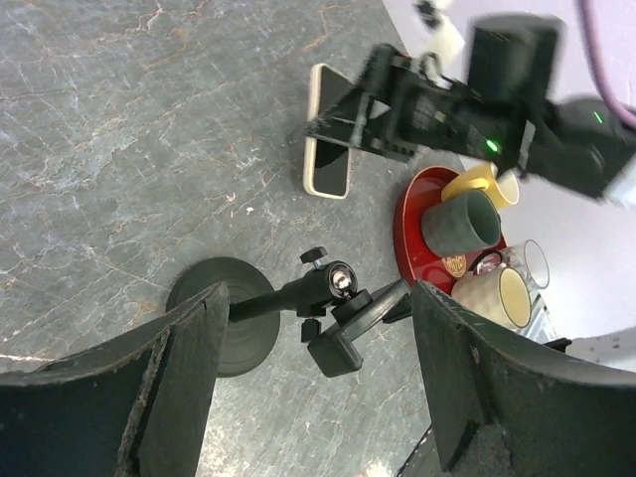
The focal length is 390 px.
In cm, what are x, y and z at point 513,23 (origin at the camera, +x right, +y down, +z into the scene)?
(14.2, -16.2, 28.9)

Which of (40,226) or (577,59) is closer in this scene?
(40,226)

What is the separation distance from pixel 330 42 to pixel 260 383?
50.7cm

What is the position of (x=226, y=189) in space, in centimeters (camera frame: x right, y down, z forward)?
(-10.4, -5.4, 41.5)

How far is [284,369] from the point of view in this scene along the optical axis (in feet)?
1.309

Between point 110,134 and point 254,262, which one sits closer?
point 110,134

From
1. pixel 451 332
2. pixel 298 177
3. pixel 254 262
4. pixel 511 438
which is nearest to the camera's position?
pixel 511 438

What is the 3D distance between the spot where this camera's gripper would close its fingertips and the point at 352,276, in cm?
10.4

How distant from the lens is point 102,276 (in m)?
0.319

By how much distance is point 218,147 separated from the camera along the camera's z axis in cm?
42.3

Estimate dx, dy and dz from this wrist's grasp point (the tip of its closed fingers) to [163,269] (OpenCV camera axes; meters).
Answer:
(-0.143, 0.009, 0.202)

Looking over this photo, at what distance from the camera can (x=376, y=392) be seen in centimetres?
46.6

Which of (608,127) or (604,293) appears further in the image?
(604,293)

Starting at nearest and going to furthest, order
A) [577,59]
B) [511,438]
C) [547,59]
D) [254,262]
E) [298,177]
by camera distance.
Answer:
[511,438]
[547,59]
[254,262]
[298,177]
[577,59]

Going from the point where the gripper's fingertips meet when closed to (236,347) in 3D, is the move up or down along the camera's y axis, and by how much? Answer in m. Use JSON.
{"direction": "down", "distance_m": 0.079}

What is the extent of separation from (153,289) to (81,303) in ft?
0.182

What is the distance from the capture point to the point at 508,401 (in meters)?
0.071

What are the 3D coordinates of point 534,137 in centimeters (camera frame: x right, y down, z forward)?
(17.0, -8.3, 31.3)

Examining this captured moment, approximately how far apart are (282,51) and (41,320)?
430 millimetres

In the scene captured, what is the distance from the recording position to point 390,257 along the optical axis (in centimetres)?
55.0

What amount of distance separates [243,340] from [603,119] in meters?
0.351

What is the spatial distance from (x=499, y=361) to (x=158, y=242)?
1.100ft

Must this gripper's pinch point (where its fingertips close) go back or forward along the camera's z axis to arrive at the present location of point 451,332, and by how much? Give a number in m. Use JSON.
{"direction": "back", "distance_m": 0.049}

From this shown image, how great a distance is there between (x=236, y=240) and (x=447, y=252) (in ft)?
1.099

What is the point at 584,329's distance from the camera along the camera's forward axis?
78.0 centimetres

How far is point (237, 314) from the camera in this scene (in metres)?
0.346

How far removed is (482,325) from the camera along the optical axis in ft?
0.321
